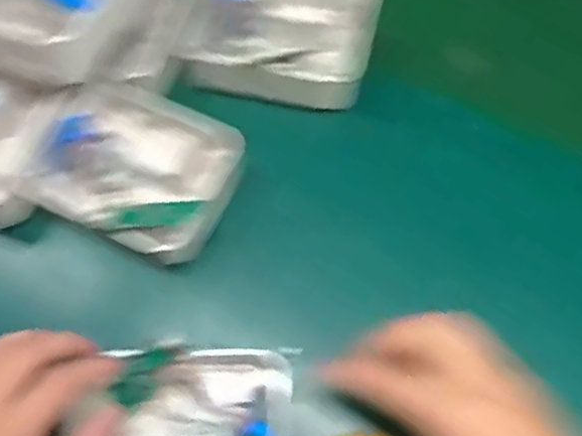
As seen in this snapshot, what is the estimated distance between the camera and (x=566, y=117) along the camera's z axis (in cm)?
62.1

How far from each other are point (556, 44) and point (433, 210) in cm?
19.3

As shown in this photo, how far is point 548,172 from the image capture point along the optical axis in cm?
63.1

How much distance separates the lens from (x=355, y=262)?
68.0 centimetres

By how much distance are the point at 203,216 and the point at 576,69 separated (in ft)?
1.28

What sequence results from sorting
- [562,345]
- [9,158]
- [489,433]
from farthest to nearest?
[562,345]
[9,158]
[489,433]

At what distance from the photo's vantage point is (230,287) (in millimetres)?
670

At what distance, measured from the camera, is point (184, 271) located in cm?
64.4

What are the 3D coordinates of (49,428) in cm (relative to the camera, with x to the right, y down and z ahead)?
(-12.6, 11.0, 33.9)

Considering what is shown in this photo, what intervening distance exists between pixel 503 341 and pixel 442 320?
317 mm

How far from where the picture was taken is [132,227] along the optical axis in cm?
42.6

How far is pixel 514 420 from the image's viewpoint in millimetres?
322

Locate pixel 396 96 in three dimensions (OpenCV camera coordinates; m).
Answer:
(0.105, -0.122, 0.651)

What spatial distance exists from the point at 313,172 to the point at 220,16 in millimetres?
216

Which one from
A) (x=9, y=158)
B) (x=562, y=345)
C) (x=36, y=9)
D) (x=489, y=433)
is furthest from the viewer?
(x=562, y=345)

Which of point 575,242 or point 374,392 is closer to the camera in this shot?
point 374,392

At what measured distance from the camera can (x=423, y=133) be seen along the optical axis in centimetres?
65.6

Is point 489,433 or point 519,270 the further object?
point 519,270

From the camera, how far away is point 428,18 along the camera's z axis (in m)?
0.63

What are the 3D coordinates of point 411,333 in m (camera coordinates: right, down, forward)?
(0.063, 0.061, 0.344)

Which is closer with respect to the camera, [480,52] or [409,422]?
[409,422]

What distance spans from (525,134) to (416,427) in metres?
0.39

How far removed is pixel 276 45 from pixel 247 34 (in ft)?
0.08
